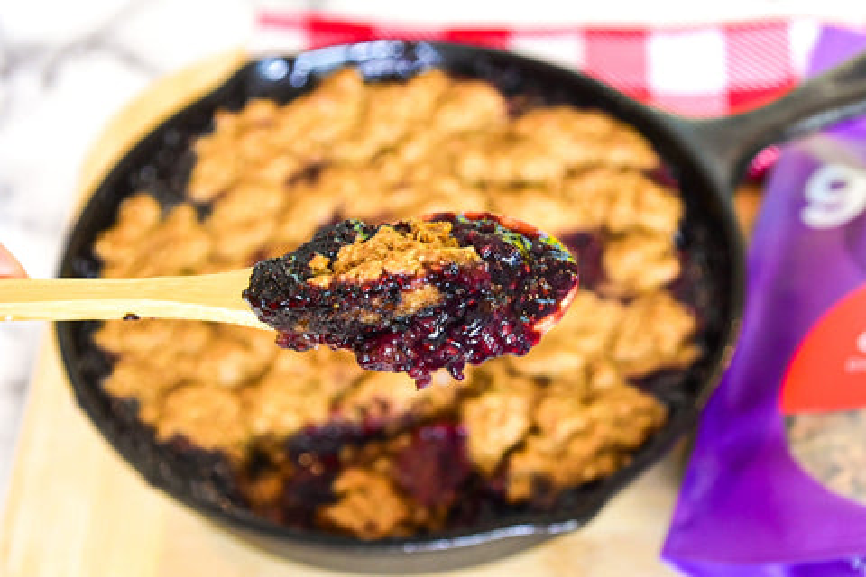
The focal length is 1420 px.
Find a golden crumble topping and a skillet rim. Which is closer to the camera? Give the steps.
Golden crumble topping: at (408, 179), depth ≈ 61.7 cm
Skillet rim: at (489, 527), depth ≈ 49.2 cm
Depths: 49.2 < 61.7
Answer: skillet rim
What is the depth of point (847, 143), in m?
0.633
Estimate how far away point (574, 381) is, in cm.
56.4
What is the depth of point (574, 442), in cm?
54.7
